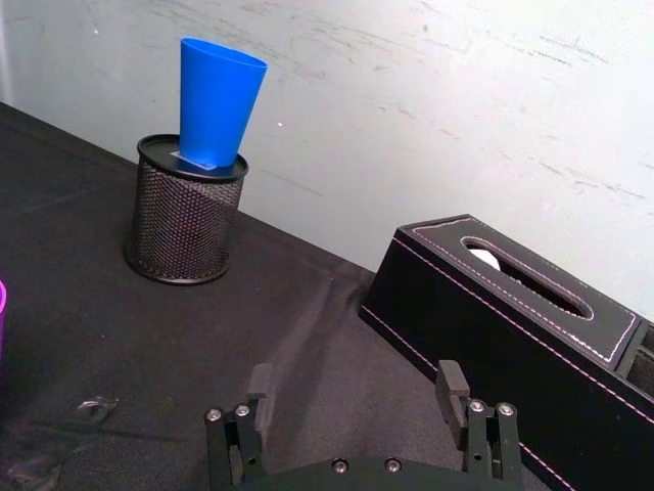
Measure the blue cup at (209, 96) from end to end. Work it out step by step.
Actual size ~ 9.4 cm
Endpoints: (188, 160), (226, 47)
Size in pixels = sqrt((226 - 188)**2 + (160 - 47)**2) = 119 px
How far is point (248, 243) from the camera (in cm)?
41.1
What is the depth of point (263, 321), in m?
0.322
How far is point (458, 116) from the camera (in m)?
0.593
